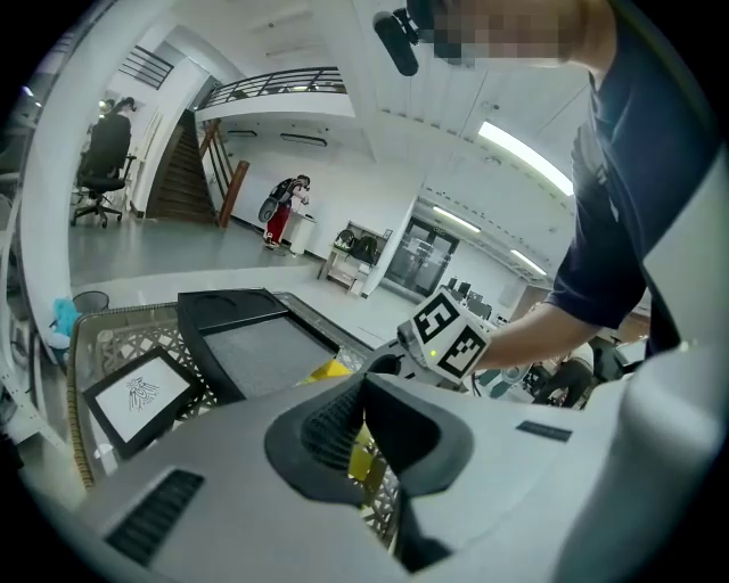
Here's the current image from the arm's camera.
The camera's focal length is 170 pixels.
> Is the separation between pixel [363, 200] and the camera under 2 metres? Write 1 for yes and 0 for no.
0
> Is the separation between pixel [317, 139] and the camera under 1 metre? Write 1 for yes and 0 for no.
0
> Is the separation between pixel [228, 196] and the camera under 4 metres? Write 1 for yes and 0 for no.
1
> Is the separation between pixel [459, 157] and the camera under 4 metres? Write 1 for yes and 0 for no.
1
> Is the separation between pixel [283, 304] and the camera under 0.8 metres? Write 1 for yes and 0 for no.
1
